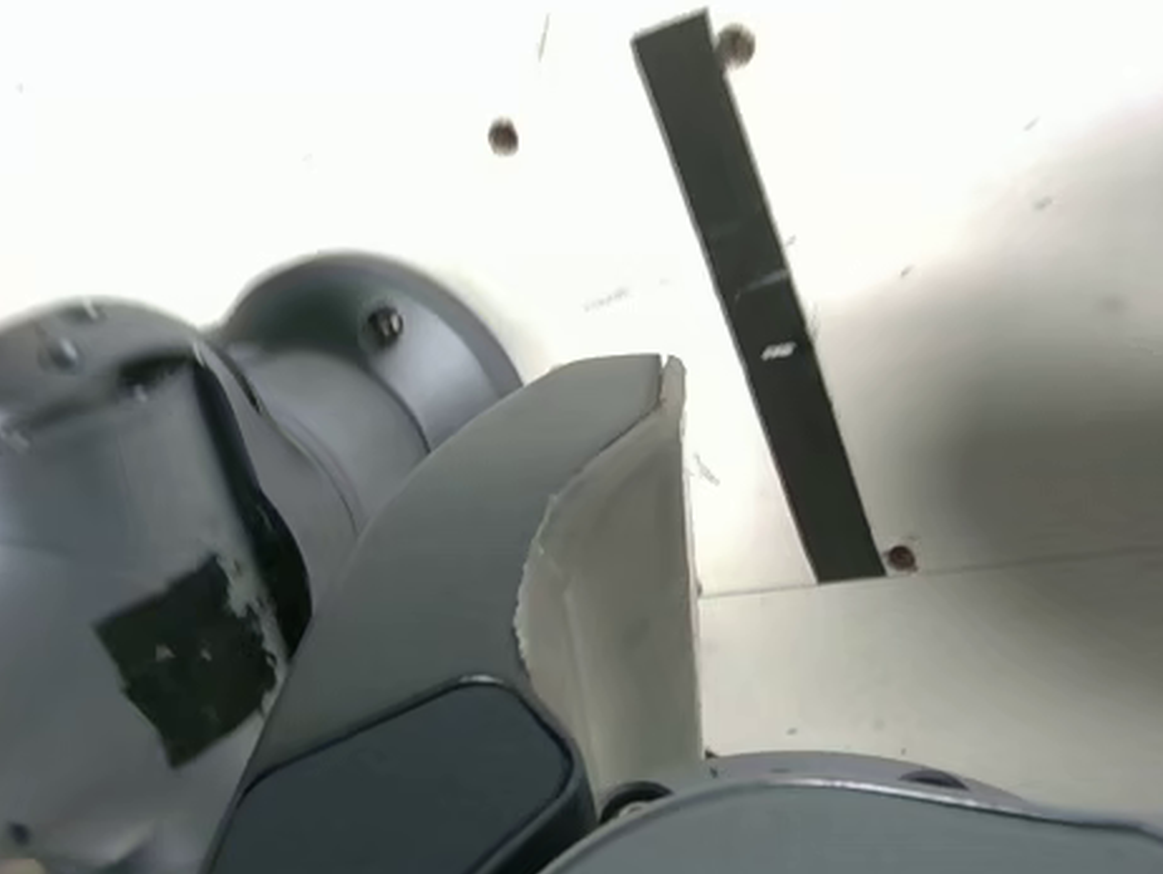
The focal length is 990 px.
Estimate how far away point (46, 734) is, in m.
0.184
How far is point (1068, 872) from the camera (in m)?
0.054
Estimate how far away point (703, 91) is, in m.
0.225
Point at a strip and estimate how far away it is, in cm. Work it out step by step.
Pixel: (756, 308)
Opposite edges: (666, 22), (847, 581)
Size in the image = √((847 - 666)² + (581 - 22)²) = 588 px
Actual size ≈ 14.9 cm
Depth = focal length × actual size / size in the image = 990 × 14.9 / 588 = 25.1 cm
